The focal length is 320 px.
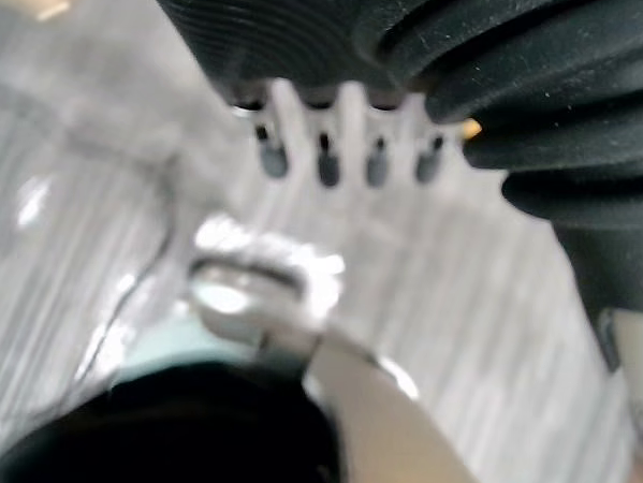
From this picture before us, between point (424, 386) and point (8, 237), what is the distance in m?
0.78

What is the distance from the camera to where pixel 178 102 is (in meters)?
0.57

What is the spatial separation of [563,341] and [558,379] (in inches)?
3.50

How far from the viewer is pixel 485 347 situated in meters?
0.68

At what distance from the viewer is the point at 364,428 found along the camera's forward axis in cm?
17.7

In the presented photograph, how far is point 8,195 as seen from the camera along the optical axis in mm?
533

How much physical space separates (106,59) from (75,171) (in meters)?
0.18

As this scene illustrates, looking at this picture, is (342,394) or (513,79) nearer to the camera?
(513,79)

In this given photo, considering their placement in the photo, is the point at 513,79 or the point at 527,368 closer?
the point at 513,79

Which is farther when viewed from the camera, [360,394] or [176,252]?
[176,252]

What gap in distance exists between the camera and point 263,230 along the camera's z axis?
0.60 m

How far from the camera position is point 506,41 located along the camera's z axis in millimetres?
54

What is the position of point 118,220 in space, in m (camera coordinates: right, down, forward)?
(-0.335, -0.034, 0.560)

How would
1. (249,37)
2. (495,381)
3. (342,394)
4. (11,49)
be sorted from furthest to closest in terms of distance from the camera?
(495,381), (11,49), (342,394), (249,37)

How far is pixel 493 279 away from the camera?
679mm

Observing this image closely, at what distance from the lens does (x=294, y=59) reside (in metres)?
0.09

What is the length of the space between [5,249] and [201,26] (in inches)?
25.89

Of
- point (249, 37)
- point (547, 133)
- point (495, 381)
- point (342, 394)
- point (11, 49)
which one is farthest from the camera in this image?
point (495, 381)

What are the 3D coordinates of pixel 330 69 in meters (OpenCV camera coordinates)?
(0.002, -0.042, 0.082)

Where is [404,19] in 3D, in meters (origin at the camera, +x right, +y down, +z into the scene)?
(0.015, -0.041, 0.061)

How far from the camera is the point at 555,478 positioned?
739 millimetres

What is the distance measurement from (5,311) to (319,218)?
0.53 m

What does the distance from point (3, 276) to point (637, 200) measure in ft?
2.42
